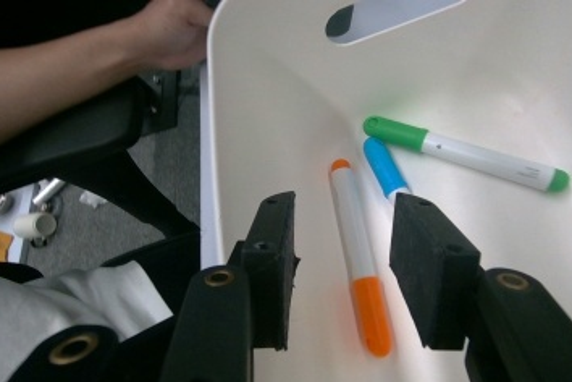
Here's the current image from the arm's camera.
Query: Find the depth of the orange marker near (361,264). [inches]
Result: 8.8 in.
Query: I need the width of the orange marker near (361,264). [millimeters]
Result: Approximately 17 mm.
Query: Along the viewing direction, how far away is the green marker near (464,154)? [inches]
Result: Its depth is about 9.2 in.
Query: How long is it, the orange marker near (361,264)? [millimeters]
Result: Best guess, 131 mm.
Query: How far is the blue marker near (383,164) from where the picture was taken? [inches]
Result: I'd say 9.7 in.
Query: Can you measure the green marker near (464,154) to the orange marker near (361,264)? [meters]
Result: Looks like 0.101 m.
